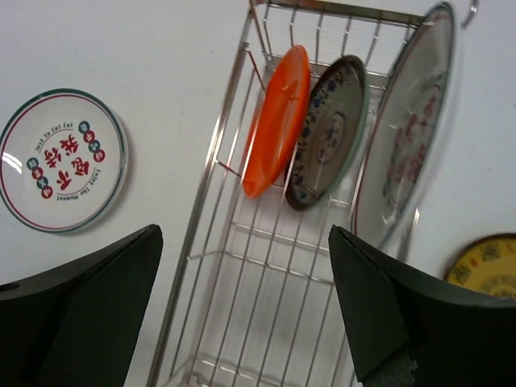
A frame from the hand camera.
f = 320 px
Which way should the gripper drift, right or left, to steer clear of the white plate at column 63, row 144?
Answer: Right.
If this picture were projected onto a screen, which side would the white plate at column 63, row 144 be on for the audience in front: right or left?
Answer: Left.
